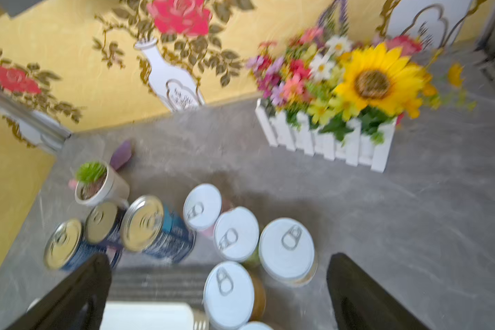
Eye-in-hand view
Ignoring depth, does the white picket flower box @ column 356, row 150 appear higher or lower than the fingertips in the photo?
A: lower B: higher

B

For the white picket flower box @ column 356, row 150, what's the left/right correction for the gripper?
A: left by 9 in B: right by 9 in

B

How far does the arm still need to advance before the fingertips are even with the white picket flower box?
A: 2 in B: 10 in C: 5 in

B

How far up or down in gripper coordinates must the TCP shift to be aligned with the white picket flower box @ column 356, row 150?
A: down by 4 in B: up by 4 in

A

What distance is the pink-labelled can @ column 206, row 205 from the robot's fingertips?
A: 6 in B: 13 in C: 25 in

B

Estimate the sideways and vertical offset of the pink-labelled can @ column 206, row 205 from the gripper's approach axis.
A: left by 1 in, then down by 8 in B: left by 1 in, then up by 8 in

A

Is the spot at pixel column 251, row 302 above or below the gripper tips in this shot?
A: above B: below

B

